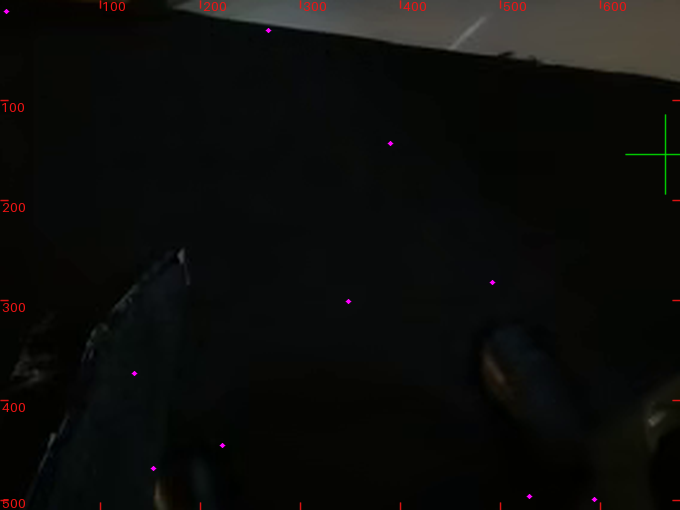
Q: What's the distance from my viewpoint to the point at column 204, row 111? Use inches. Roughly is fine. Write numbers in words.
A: twenty-seven inches
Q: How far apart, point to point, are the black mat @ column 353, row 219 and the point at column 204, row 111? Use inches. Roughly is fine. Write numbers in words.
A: five inches
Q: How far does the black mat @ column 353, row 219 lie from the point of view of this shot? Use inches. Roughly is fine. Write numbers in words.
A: twenty-seven inches
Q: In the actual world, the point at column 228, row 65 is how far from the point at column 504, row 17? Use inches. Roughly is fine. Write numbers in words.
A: eight inches
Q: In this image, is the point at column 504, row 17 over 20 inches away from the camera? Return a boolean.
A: true
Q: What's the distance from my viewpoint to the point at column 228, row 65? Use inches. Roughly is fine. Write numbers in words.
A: twenty-seven inches
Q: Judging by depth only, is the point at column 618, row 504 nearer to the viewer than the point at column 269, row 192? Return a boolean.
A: true
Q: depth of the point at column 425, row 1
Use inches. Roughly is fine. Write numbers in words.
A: twenty-eight inches
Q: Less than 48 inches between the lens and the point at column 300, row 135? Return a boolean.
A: true
